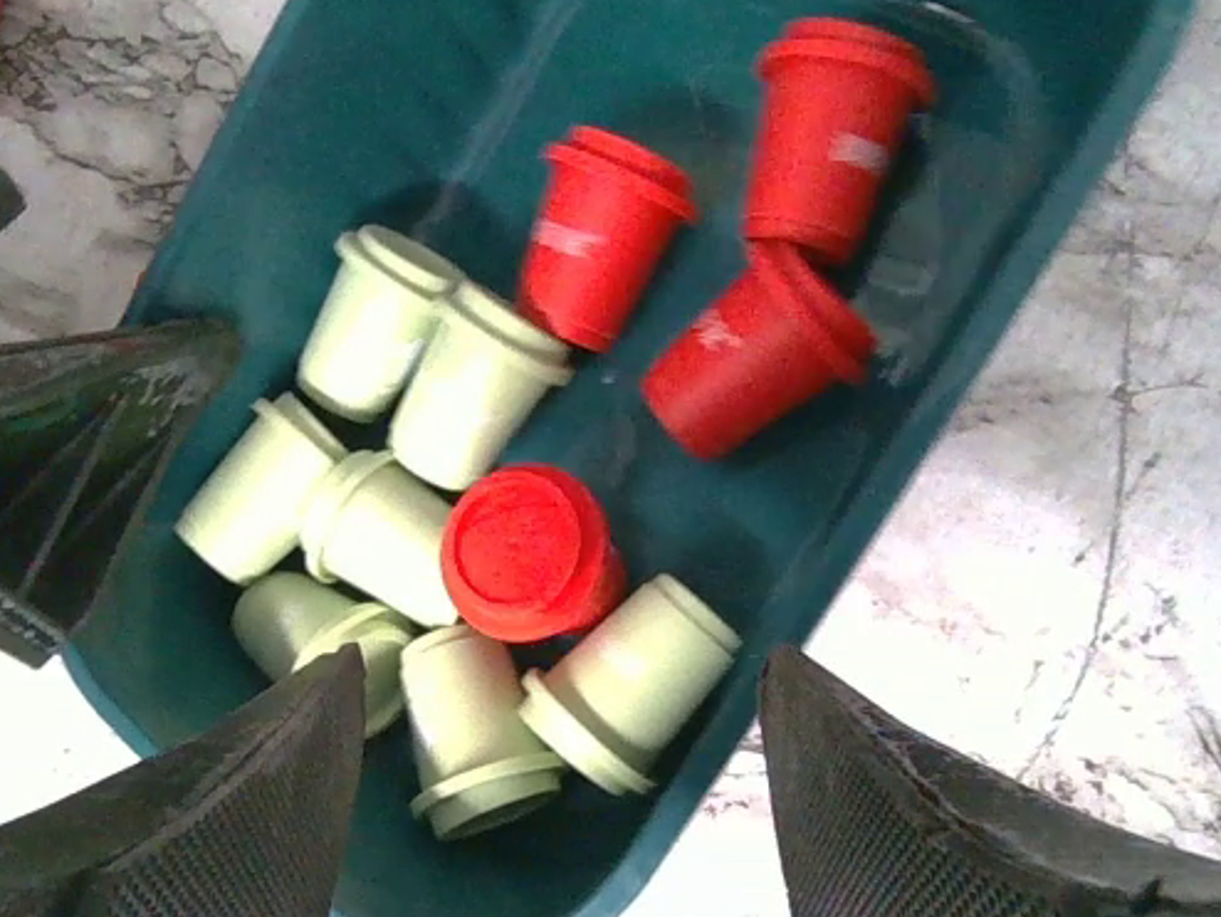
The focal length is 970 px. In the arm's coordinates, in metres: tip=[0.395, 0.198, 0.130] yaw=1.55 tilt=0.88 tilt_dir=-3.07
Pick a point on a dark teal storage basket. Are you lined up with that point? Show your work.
Dark teal storage basket: pixel (409, 92)
Where the gripper would land if lowered straight down: (587, 639)
Gap right in the image ≈ -0.044 m
Gap up in the image ≈ 0.131 m
Image right, in the arm's axes = (cos(yaw), sin(yaw)) = (cos(1.55), sin(1.55)) = (0.021, 1.000)
Image up, in the arm's axes = (-sin(yaw), cos(yaw)) = (-1.000, 0.021)
Move = gap right × image right + gap up × image up = -0.044 × (0.021, 1.000) + 0.131 × (-1.000, 0.021) = (-0.132, -0.041) m
New position = tip + move = (0.395, 0.198) + (-0.132, -0.041) = (0.263, 0.157) m
Length of the move = √((-0.132)² + (-0.041)²) = 0.138 m
Lined up (within 0.02 m)? 0.138 ≥ 0.02, so no
